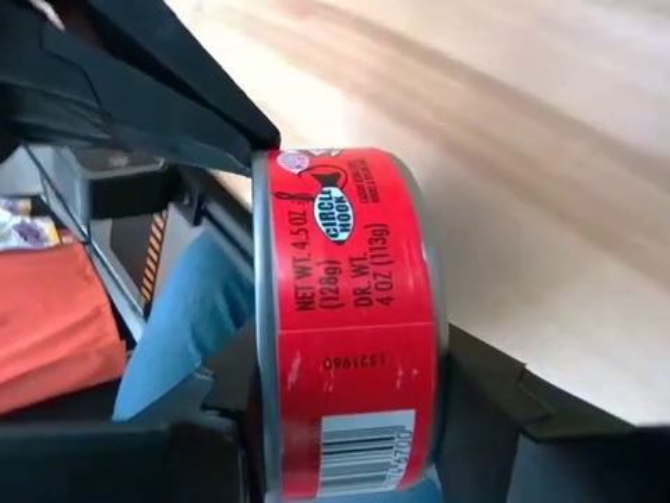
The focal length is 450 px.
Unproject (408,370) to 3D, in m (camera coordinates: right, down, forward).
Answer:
(0.012, 0.020, 0.077)

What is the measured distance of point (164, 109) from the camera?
105mm

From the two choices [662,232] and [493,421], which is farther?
[662,232]

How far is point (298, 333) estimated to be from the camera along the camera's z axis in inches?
2.88

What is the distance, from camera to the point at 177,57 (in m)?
0.101

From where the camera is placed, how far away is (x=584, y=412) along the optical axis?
0.062 meters

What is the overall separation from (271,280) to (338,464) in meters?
0.034

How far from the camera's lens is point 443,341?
80mm

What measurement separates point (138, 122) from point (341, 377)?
2.97 inches

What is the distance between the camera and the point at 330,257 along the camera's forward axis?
79mm

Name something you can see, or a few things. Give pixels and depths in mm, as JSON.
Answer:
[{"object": "flat red-labelled silver-topped tin", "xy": [348, 329], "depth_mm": 75}]

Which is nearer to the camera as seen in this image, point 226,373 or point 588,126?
point 226,373

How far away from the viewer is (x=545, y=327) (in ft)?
0.454

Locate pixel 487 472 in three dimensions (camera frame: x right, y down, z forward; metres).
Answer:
(0.021, 0.031, 0.065)

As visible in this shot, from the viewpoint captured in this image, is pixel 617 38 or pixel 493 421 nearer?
pixel 493 421

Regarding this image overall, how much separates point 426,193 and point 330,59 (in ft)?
0.216

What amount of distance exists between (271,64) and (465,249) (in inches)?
4.60

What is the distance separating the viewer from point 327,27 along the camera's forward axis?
17.4 centimetres
